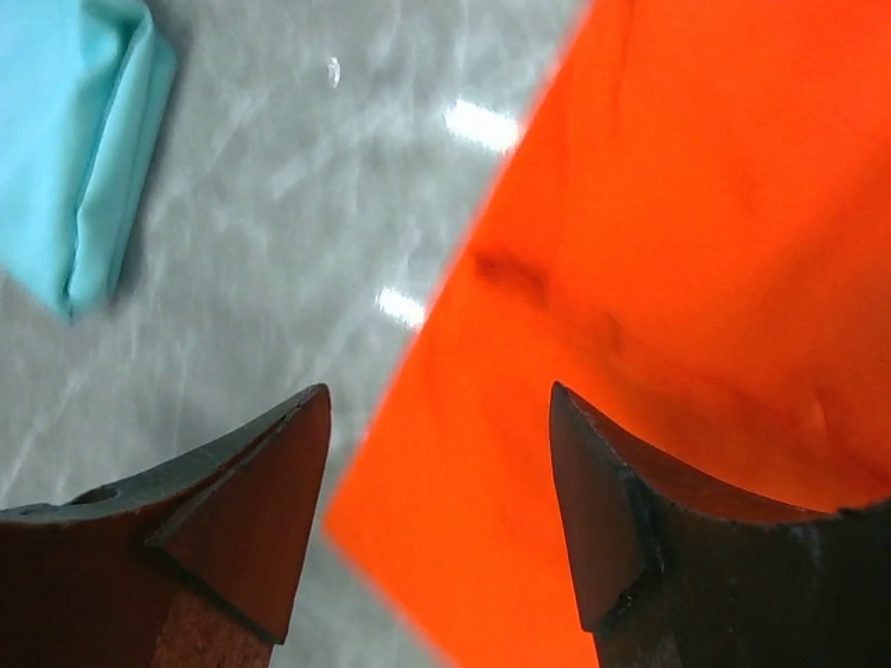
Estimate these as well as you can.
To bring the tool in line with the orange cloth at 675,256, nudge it right.
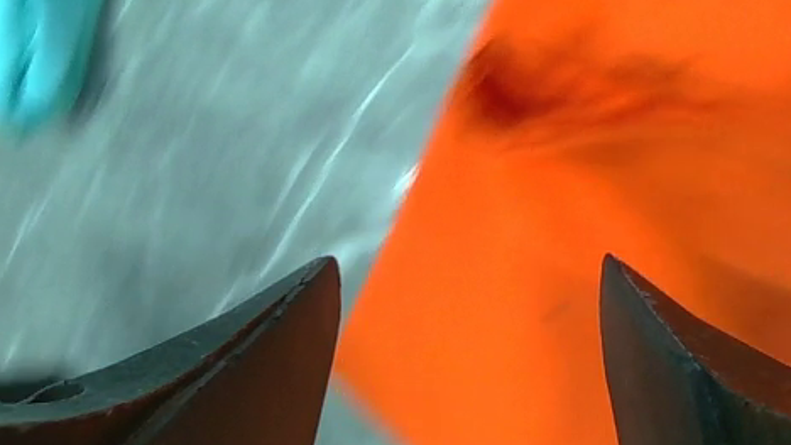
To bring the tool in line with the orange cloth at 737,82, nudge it right.
